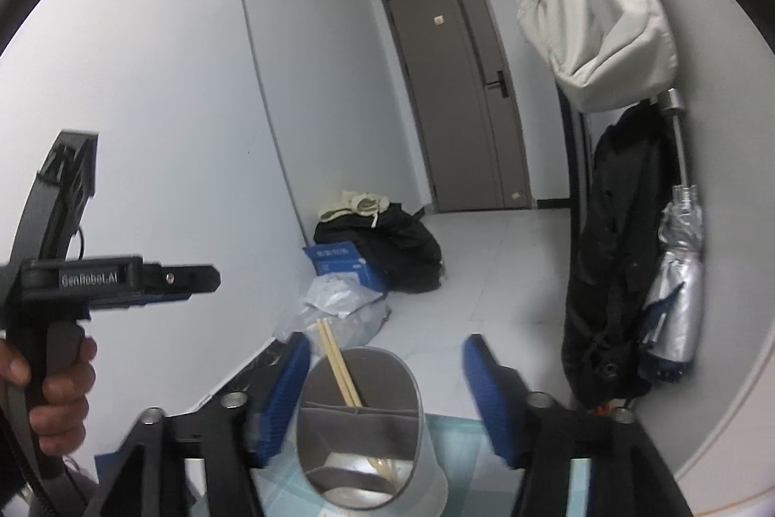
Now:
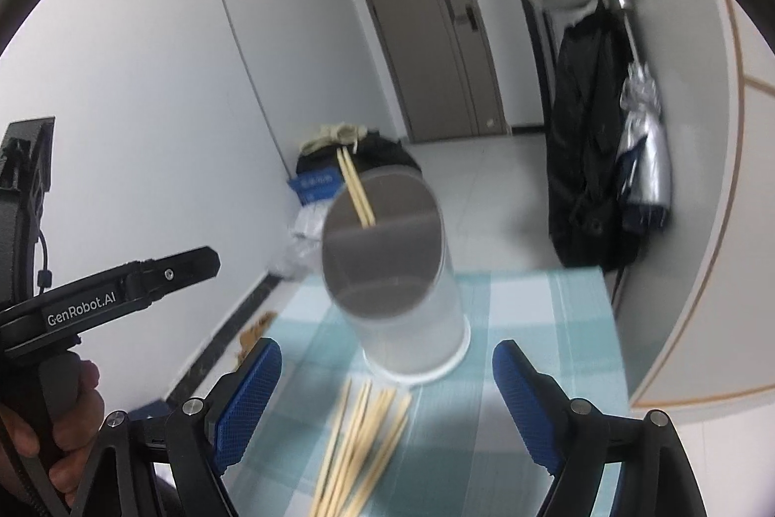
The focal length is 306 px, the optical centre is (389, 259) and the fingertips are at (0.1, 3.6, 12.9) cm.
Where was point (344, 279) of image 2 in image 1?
[322, 443]
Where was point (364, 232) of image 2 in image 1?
[345, 412]
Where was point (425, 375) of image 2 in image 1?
out of view
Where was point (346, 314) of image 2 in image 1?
[316, 492]
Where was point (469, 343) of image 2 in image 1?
[445, 504]
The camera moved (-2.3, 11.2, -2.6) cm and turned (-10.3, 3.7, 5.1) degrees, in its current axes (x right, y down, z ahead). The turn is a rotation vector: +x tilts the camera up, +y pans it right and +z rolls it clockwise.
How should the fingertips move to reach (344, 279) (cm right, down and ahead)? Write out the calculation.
Same point in image 1: (322, 443)
Lens distortion: too large to triangulate
Estimated depth ≈ 28.2 cm
Right of the camera = (x - centre x) × depth / focal length = (344 - 389) × 28.2 / 306 = -4.1 cm
Down from the camera = (y - centre y) × depth / focal length = (279 - 259) × 28.2 / 306 = 1.8 cm
Offset = (right, down, depth) - fingertips = (-4.1, 1.8, 28.2) - (0.1, 3.6, 12.9) = (-4.2, -1.8, 15.3) cm
Between the fingers? no
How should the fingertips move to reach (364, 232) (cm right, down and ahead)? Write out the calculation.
Same point in image 1: (345, 412)
Lens distortion: too large to triangulate
Estimated depth ≈ 26.8 cm
Right of the camera = (x - centre x) × depth / focal length = (364 - 389) × 26.8 / 306 = -2.2 cm
Down from the camera = (y - centre y) × depth / focal length = (232 - 259) × 26.8 / 306 = -2.4 cm
Offset = (right, down, depth) - fingertips = (-2.2, -2.4, 26.8) - (0.1, 3.6, 12.9) = (-2.3, -6.0, 13.9) cm
Between the fingers? no
